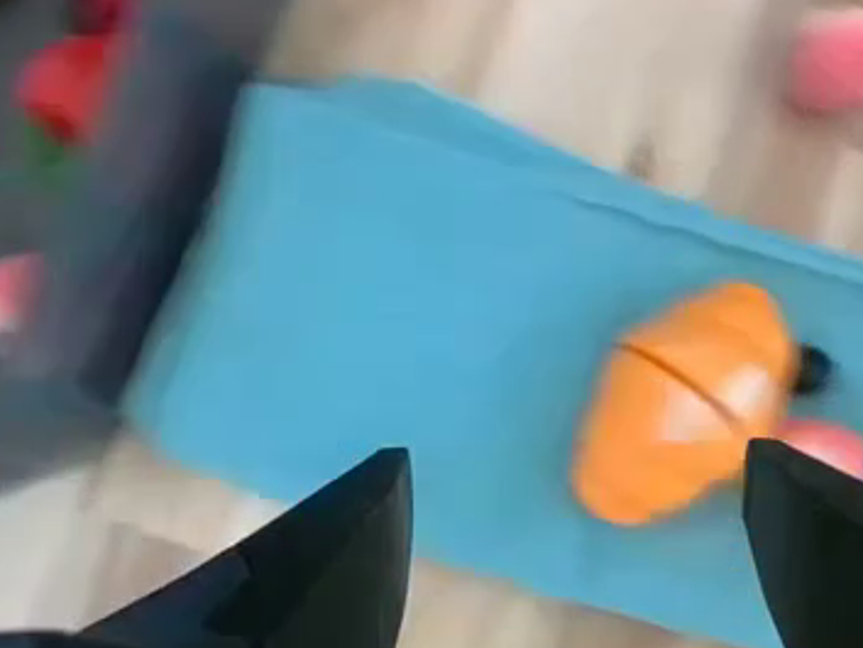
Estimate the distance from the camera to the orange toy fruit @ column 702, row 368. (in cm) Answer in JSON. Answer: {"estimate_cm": 19.0}
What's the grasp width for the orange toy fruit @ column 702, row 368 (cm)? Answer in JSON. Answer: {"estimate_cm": 4.4}
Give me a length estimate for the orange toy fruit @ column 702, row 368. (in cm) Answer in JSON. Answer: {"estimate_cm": 6.5}
